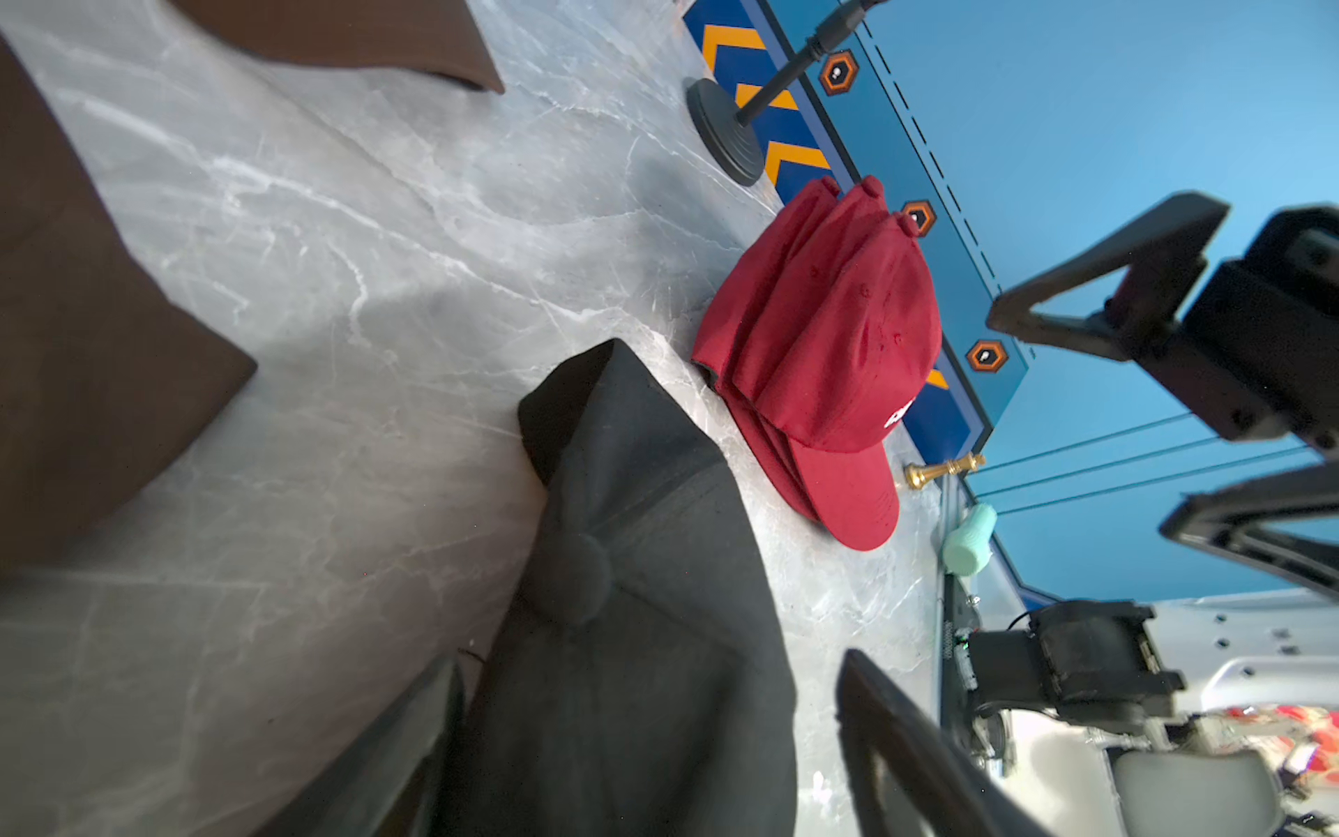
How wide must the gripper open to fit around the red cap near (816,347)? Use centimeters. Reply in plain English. From the image, the width of the red cap near (816,347) is estimated at 15.7 cm.
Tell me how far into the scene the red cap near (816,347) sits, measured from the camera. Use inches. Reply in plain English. The depth of the red cap near (816,347) is 11.5 in.
